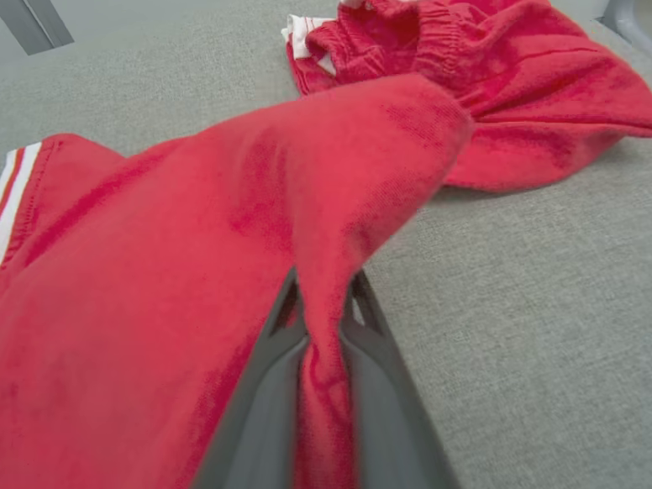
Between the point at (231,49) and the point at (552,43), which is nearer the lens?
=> The point at (552,43).
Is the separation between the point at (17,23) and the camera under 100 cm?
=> Yes.
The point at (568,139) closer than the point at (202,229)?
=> No.
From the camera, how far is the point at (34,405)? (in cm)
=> 13.3 cm.
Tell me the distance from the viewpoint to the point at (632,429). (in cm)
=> 14.7 cm.
